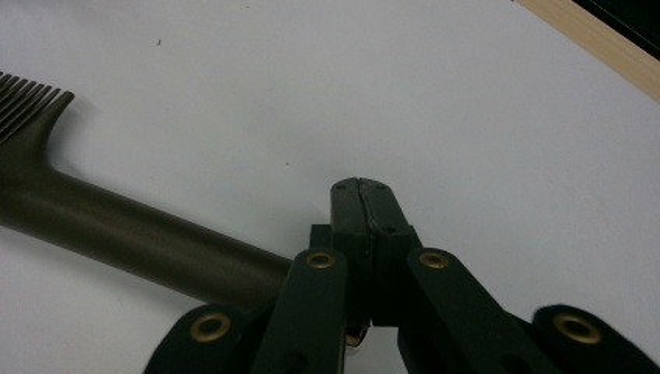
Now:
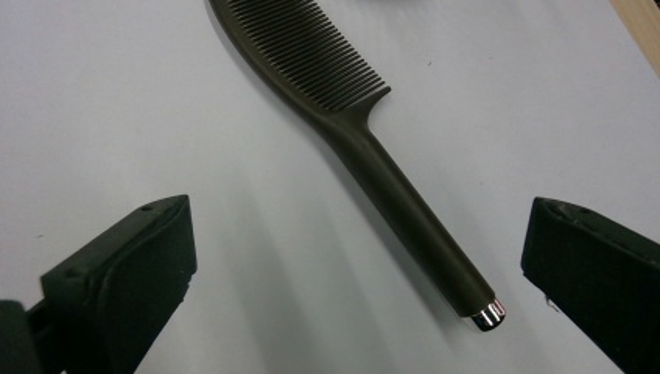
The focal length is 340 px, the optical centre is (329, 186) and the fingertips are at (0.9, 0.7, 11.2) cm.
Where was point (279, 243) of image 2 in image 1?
out of view
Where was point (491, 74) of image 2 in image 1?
[253, 24]
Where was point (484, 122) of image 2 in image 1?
[264, 84]
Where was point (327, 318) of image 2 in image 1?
out of view
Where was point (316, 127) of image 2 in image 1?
out of view
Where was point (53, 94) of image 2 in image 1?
out of view
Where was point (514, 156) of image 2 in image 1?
[321, 111]
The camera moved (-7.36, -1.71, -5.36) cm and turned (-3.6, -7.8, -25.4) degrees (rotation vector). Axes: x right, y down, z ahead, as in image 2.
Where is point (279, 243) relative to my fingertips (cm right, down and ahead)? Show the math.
In image 1: out of view, so can't triangulate
Estimated depth ≈ 14.7 cm
Right of the camera = (x − centre x) × depth ÷ focal length = (279 − 329) × 14.7 ÷ 340 = -2.2 cm
Down from the camera = (y − centre y) × depth ÷ focal length = (243 − 186) × 14.7 ÷ 340 = 2.5 cm
Offset = (right, down, depth) − fingertips = (-2.2, 2.5, 14.7) − (0.9, 0.7, 11.2) = (-3.1, 1.8, 3.5) cm
Between the fingers? no
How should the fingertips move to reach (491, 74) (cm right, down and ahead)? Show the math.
In image 1: (253, 24)
Lens distortion: small
With the camera's turn undone = (253, 24) rotated by (3.6, 7.8, 25.4) degrees = (380, -9)
Parallax in x = 380 − 491 = -111 px
Pixels from centre = 380 − 329 = 51 px
Depth = (focal length × move right − pixels from centre × move ahead) ÷ parallax = (340 × (-7.36) − 51 × (-5.36)) ÷ (-111) = (-2502.4 − (-273.36)) ÷ (-111) = -2229.04 ÷ (-111) = 20.1 cm
Right of the camera = (x − centre x) × depth ÷ focal length = (491 − 329) × 20.1 ÷ 340 = 9.6 cm
Down from the camera = (y − centre y) × depth ÷ focal length = (74 − 186) × 20.1 ÷ 340 = -6.6 cm
Offset = (right, down, depth) − fingertips = (9.6, -6.6, 20.1) − (0.9, 0.7, 11.2) = (8.7, -7.3, 8.9) cm
Between the fingers? no
